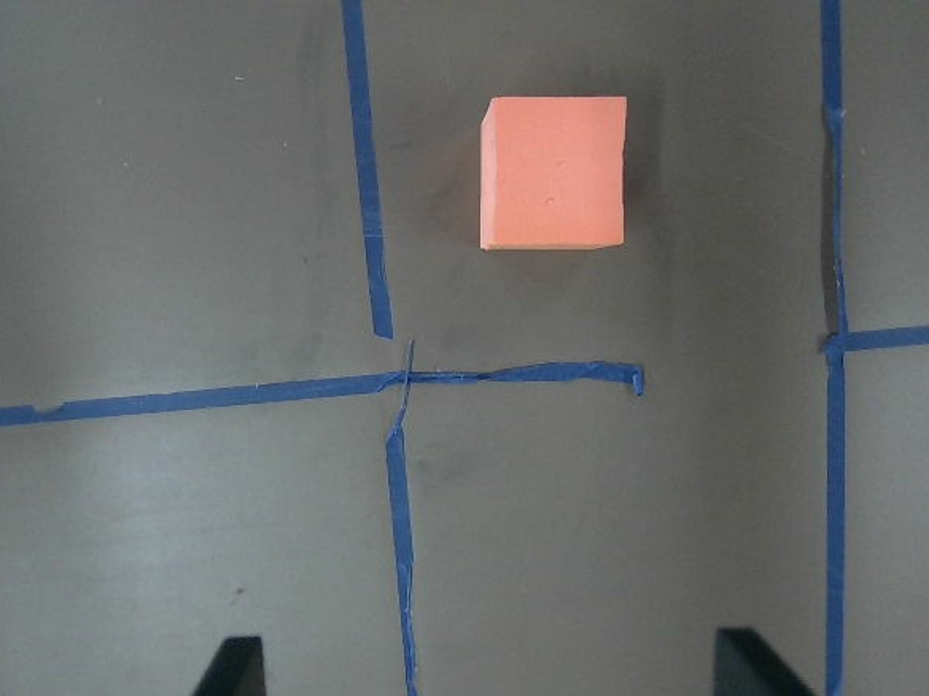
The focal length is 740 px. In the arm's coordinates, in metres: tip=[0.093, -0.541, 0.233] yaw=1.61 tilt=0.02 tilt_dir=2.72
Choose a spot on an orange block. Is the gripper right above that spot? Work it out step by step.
Orange block: at (551, 181)
Going straight down, the gripper lands at: (451, 452)
Offset right in the picture ≈ 0.044 m
Offset up in the picture ≈ 0.131 m
Picture right, in the arm's axes = (cos(yaw), sin(yaw)) = (cos(1.61), sin(1.61)) = (-0.039, 0.999)
Picture up, in the arm's axes = (-sin(yaw), cos(yaw)) = (-0.999, -0.039)
Move = offset right * picture right + offset up * picture up = 0.044 * (-0.039, 0.999) + 0.131 * (-0.999, -0.039) = (-0.133, 0.039) m
Target = tip + move = (0.093, -0.541) + (-0.133, 0.039) = (-0.040, -0.502) m
Length of the move = sqrt((-0.133)^2 + 0.039^2) = 0.139 m
Lined up (within 0.02 m)? 0.139 >= 0.02, so no
